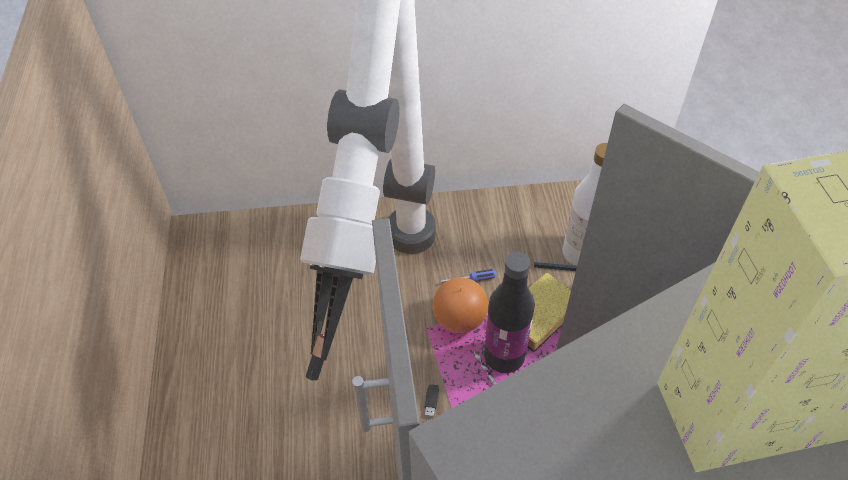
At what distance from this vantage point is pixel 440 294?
1.119m

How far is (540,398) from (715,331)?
134 mm

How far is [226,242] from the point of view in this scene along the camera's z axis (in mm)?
1265

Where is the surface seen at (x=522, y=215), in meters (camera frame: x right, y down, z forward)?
(0.164, -0.041, 1.292)

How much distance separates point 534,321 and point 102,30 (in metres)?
0.715

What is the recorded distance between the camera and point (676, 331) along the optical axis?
21.51 inches

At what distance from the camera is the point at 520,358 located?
3.584 feet

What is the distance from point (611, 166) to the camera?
73.1 centimetres

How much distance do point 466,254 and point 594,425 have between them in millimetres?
747

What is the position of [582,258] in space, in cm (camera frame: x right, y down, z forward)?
(17.4, 2.0, 85.3)

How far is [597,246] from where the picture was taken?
822 mm

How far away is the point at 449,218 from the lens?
1.290 metres

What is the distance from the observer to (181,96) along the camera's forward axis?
1.132m

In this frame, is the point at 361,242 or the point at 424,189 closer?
the point at 361,242

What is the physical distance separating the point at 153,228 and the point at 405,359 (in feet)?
2.551

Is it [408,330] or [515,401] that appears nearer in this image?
[515,401]

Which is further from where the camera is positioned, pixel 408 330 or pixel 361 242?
pixel 408 330

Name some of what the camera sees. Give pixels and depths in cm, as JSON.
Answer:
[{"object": "plug", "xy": [431, 400], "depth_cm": 108.1}, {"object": "screwdriver", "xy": [479, 275], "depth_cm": 120.1}]
